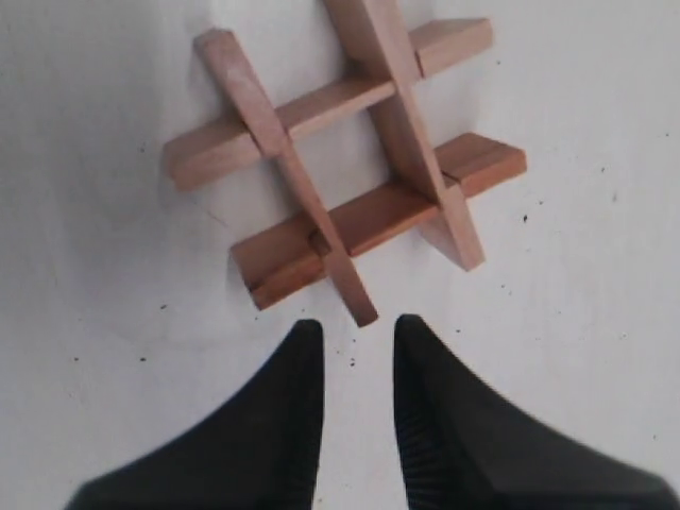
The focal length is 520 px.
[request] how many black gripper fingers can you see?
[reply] two fingers
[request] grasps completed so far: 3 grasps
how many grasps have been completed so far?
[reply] 3 grasps
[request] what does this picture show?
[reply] it shows reddish-brown wooden pieces crossing each other in a lattice shape on a pale speckled surface, with a dark gripper at the bottom edge.
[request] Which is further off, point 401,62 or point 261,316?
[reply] point 261,316
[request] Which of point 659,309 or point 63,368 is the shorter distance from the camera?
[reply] point 63,368
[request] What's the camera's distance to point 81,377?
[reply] around 139mm
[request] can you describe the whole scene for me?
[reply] a crisscross arrangement of reddish-brown wooden bars sits on a light grey surface dotted with small dark specks. the dark, blurry tips of a gripper reach in from the bottom, and the left side of the surface looks a bit more shaded.
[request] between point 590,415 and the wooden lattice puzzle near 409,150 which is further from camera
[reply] point 590,415
